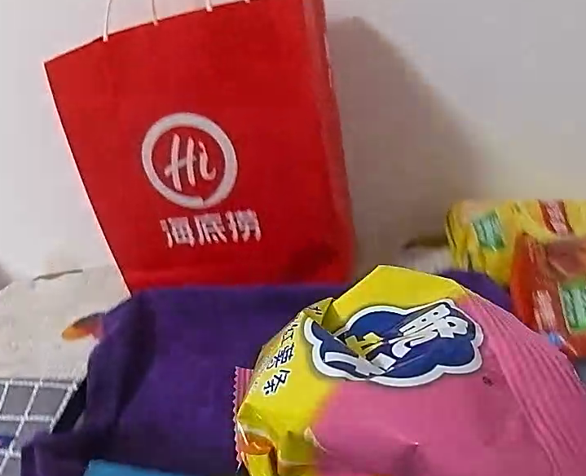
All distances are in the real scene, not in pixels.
distance from the point at (231, 40) to the point at (160, 330) is roughly 10in
The distance from the camera to the point at (188, 295) is 18in.
In this image, the depth of the point at (184, 152) is roughly 16in.
